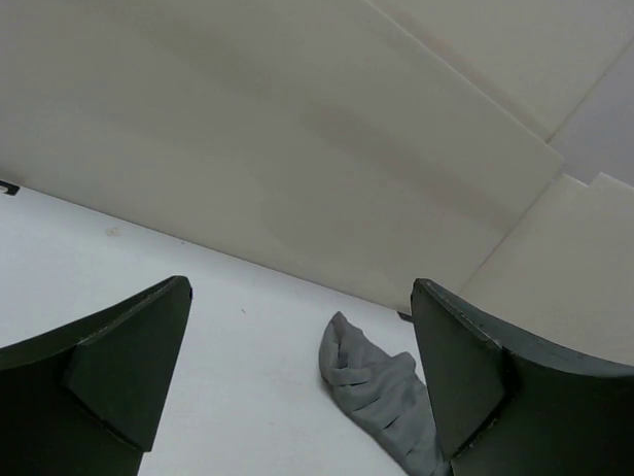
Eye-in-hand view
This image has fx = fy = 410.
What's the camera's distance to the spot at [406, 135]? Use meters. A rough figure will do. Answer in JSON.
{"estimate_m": 0.82}
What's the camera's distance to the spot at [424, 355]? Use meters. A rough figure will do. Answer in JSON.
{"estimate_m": 0.13}
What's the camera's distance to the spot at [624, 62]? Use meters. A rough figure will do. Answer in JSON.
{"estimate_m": 0.86}
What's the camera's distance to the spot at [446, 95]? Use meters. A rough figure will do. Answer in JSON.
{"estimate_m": 0.79}
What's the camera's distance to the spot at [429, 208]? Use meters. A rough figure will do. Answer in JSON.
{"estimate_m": 0.94}
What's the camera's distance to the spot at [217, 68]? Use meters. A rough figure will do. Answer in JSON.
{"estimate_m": 0.66}
